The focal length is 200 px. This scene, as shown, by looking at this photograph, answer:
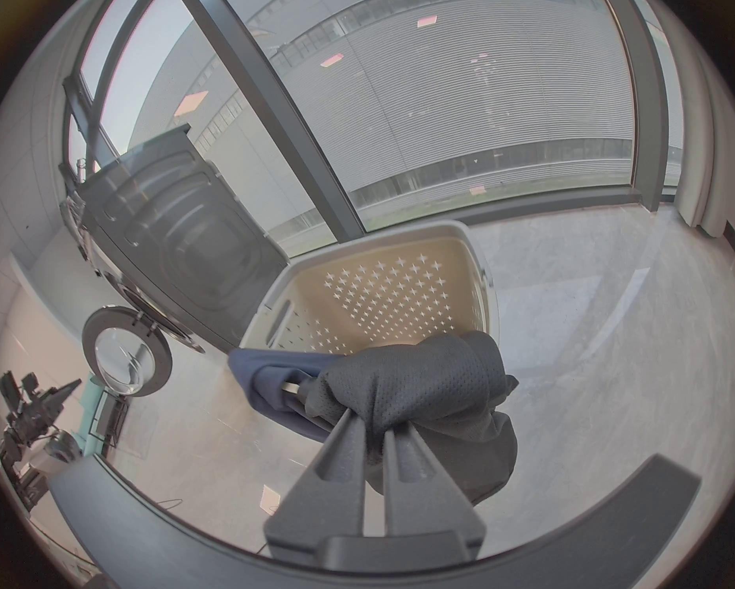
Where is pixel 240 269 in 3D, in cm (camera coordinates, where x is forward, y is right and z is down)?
(55.4, -38.0, -7.5)

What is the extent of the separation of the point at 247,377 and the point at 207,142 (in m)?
1.217

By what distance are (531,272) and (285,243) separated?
1.254 meters

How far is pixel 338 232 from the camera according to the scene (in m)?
0.893

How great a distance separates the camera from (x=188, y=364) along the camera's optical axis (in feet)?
3.853

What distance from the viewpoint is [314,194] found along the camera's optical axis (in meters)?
0.766

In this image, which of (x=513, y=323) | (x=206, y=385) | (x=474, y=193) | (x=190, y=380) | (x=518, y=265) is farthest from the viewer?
(x=190, y=380)

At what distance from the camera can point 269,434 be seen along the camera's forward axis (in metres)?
0.564

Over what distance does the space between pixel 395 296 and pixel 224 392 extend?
3.111ft

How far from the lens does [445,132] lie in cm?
62.3

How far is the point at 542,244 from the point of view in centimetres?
58.1

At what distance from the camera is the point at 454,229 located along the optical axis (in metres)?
0.278

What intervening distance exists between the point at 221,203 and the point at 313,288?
40.7 centimetres

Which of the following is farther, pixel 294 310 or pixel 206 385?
pixel 206 385

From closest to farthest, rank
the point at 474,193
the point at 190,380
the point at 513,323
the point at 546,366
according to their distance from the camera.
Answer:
the point at 546,366, the point at 513,323, the point at 474,193, the point at 190,380

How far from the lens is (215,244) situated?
19.12 inches

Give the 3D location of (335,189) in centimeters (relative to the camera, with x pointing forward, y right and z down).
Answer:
(84.2, -14.0, -46.5)

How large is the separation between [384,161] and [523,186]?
612 mm

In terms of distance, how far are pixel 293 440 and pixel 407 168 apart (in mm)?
1075

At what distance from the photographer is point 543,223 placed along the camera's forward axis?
2.087 ft

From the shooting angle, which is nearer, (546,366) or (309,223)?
(546,366)

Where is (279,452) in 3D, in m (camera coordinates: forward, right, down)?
(0.509, -0.276, 0.489)

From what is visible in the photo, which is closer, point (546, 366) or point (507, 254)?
point (546, 366)
